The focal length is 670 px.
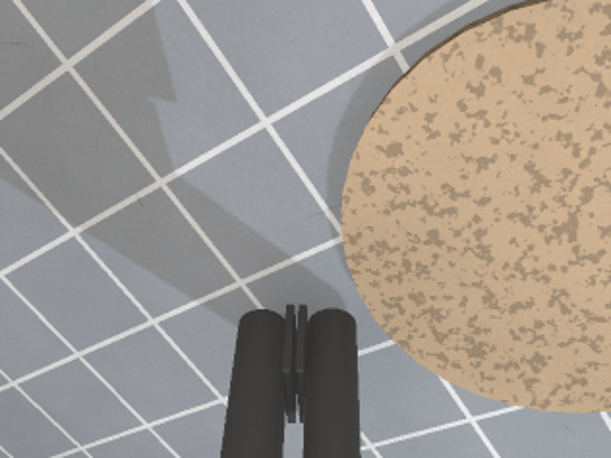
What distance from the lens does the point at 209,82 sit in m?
0.131

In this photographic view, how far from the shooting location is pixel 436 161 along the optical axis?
0.123 m

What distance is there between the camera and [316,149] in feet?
0.436

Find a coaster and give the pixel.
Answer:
(600, 200)

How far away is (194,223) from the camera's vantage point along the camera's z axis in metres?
0.150

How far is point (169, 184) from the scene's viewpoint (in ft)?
0.480

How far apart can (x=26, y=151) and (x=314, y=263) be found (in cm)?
6.8

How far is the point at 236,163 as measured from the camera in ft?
0.457

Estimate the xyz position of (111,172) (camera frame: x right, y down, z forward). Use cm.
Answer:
(-4.2, -1.2, 14.9)

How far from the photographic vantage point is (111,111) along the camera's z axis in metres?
0.140

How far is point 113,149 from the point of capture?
0.476 feet

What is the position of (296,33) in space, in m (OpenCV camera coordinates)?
(-0.001, -0.035, 0.122)
